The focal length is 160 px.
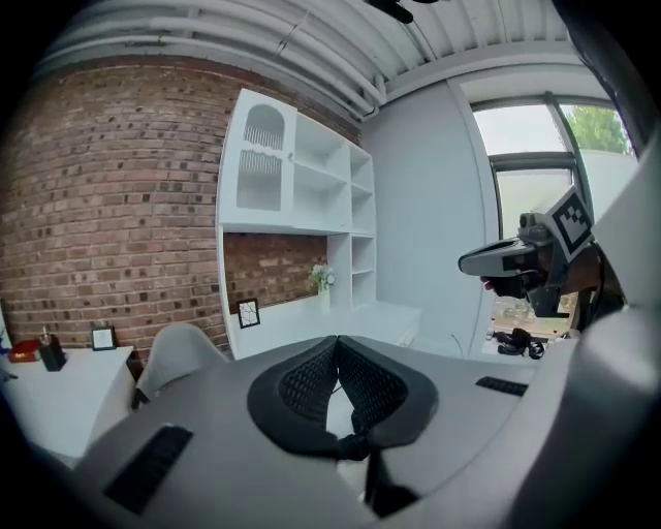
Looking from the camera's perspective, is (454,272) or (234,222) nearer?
(234,222)

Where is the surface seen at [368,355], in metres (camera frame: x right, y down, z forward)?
(0.019, 0.052, 0.077)

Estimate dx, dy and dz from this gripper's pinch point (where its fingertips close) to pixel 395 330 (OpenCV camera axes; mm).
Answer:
(306, 296, 623)

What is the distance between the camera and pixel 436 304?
1093mm

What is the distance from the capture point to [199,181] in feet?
1.965

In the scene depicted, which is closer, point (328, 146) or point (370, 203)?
point (328, 146)

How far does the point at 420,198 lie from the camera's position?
1.130 m

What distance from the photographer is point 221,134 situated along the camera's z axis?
0.620 meters

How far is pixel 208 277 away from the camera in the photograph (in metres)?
0.673

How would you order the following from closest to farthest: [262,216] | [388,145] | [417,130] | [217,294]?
[262,216] → [217,294] → [417,130] → [388,145]

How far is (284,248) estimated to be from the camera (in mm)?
975

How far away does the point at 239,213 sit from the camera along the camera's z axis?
1.647ft

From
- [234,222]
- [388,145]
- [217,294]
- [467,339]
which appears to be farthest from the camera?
[388,145]

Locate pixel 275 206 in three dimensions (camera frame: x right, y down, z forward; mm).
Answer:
(-238, -229, 597)

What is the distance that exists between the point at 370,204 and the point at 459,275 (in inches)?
33.89

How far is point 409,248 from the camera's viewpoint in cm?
123.2

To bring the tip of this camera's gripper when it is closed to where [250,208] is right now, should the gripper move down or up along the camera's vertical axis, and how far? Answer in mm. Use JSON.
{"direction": "up", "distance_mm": 255}

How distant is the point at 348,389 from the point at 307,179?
0.965 meters

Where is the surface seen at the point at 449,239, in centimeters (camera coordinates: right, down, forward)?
(86.7, -17.0, 100.7)

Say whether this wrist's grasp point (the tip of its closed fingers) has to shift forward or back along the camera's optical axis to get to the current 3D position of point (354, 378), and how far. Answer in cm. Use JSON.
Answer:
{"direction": "back", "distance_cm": 2.6}

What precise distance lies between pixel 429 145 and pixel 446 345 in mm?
1670

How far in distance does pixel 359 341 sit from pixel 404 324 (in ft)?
2.727

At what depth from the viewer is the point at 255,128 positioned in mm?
497

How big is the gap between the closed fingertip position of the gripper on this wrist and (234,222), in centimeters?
56.0

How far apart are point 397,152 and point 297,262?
1327 mm

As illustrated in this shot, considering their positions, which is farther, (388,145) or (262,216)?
(388,145)

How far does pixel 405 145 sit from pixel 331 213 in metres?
0.997
